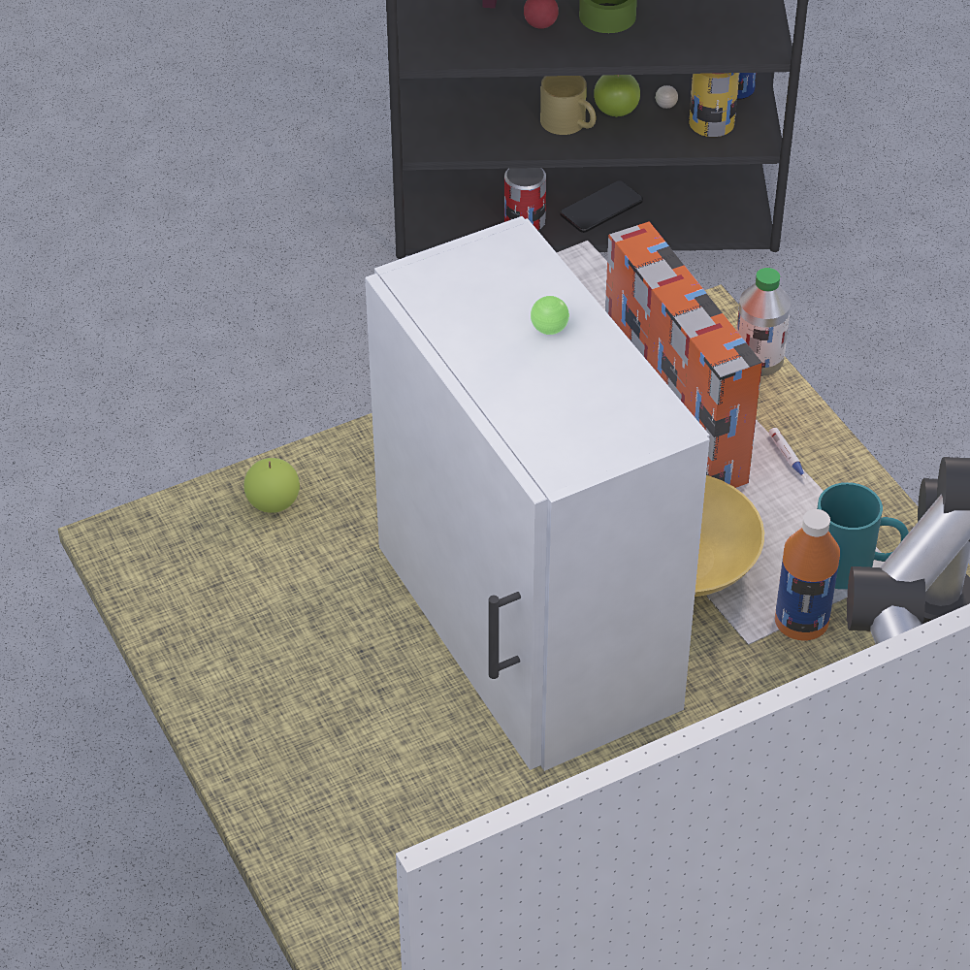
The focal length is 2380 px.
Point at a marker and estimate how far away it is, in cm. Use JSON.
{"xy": [786, 450], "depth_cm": 295.3}
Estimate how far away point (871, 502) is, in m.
2.79
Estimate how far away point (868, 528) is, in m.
2.74
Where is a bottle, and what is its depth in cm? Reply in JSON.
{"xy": [807, 579], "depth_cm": 268.2}
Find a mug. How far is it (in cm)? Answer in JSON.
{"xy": [856, 526], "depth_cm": 283.2}
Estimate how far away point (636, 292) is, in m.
2.91
